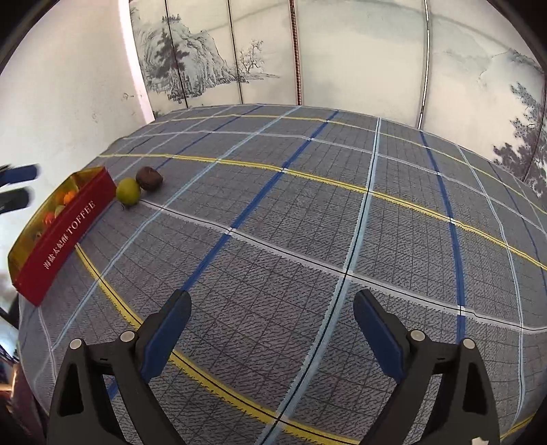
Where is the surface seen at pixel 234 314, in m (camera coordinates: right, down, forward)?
(-0.026, 0.054, 0.134)

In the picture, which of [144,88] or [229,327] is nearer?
[229,327]

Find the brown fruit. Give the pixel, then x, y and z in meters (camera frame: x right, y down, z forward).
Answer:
[149,178], at (-0.160, -0.071, 0.234)

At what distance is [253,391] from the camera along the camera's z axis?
0.320ft

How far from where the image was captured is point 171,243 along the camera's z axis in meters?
0.18

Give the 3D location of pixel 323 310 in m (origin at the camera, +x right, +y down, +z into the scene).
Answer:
(0.034, 0.051, 0.130)

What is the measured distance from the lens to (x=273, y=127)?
1.199 feet

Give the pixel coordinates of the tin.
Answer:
(65, 233)

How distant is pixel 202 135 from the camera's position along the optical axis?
38.2 cm

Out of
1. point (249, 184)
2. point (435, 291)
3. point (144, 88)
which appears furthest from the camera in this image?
point (144, 88)

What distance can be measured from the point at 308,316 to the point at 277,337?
24mm

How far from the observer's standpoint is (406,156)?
0.27 meters

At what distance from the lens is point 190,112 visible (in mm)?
582

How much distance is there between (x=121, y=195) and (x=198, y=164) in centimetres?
12.3

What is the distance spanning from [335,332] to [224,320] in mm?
73

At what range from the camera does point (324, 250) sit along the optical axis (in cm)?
16.4

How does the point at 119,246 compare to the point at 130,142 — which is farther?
the point at 130,142

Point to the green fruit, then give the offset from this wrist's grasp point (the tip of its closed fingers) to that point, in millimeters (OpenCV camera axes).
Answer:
[128, 192], offset (-182, -88, 89)

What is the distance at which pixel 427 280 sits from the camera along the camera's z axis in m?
0.13

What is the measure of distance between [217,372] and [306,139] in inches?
12.71
